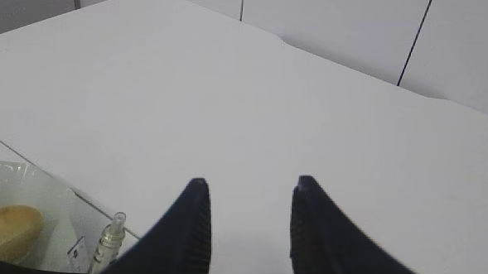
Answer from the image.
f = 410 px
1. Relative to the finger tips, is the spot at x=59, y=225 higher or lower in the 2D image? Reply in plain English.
In the 2D image, the spot at x=59, y=225 appears lower than the finger tips.
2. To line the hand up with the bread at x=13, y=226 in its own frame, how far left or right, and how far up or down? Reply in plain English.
The sideways and vertical offset from the gripper's axis to the bread at x=13, y=226 is 8.9 in left and 7.9 in down.
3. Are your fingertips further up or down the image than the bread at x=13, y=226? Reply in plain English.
In the image, the fingertips appear further up.
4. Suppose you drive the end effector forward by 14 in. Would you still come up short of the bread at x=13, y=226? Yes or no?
no
